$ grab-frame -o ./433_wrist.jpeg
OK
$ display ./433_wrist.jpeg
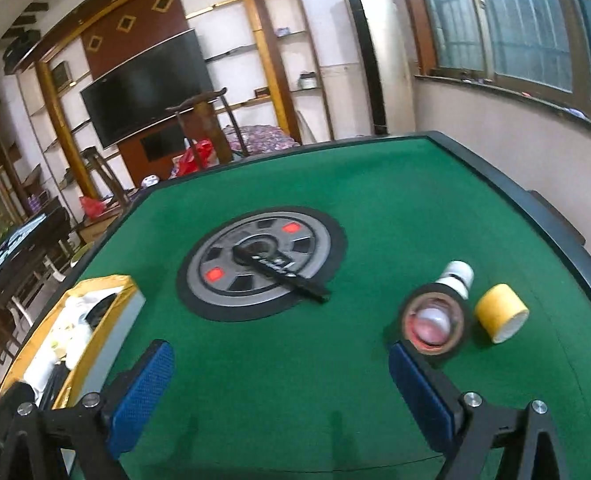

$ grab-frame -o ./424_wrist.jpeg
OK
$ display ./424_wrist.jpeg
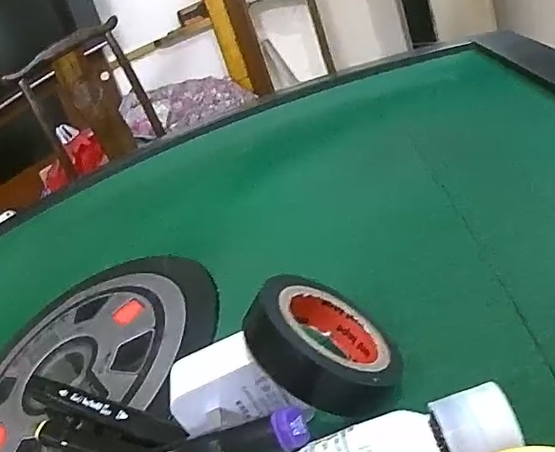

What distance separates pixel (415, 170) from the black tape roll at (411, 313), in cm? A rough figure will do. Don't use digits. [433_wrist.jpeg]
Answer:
thirty-seven centimetres
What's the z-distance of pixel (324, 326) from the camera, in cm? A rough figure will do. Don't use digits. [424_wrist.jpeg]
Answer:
twenty centimetres
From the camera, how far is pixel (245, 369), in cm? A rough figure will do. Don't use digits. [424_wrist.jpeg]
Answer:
eighteen centimetres
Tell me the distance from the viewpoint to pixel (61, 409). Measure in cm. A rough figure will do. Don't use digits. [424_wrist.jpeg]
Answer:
twenty-five centimetres
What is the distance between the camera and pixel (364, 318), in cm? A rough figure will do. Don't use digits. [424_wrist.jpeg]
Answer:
twenty-one centimetres
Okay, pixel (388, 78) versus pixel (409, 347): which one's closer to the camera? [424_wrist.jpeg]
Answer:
pixel (409, 347)
